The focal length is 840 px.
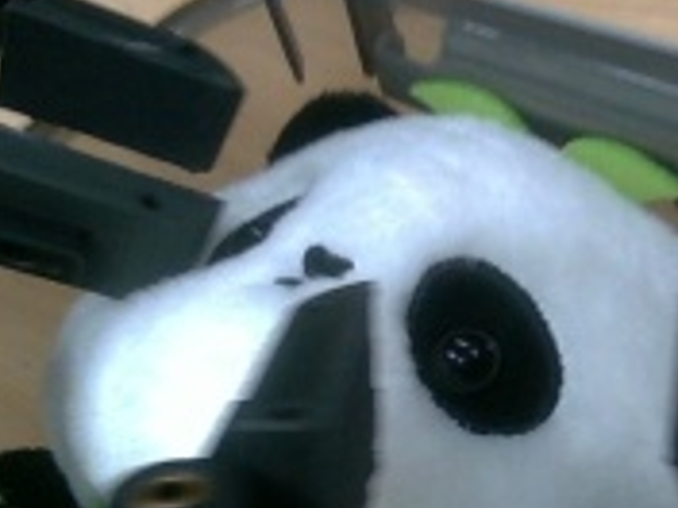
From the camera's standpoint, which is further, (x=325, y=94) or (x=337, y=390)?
(x=325, y=94)

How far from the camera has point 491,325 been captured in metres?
0.120

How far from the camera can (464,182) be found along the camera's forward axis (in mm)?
131

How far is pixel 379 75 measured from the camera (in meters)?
0.187

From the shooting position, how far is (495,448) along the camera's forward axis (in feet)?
0.368

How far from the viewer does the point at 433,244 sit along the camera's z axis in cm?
12.5

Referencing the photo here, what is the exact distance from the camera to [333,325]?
3.52 inches

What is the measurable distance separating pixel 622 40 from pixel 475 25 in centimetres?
2.9

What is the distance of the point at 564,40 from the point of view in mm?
151

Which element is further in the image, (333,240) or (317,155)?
(317,155)

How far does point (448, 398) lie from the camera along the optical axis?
11.5 cm

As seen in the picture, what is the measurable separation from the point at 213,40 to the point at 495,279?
0.098m

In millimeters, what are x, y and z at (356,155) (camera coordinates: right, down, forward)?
(3, -17, 145)

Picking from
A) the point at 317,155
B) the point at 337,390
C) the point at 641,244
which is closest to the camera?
the point at 337,390

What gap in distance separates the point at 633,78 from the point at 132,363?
9.4cm

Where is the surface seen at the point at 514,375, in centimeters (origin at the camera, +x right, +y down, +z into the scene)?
(2.5, 1.7, 11.7)

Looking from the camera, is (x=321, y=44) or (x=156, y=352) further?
(x=321, y=44)

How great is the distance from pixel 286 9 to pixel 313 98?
2.1 centimetres

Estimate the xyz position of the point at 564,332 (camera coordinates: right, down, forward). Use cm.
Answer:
(3.3, 1.2, 12.0)

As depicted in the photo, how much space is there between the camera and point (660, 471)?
111mm

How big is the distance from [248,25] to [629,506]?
132 millimetres

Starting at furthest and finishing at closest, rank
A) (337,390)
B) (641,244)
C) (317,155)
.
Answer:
(317,155), (641,244), (337,390)
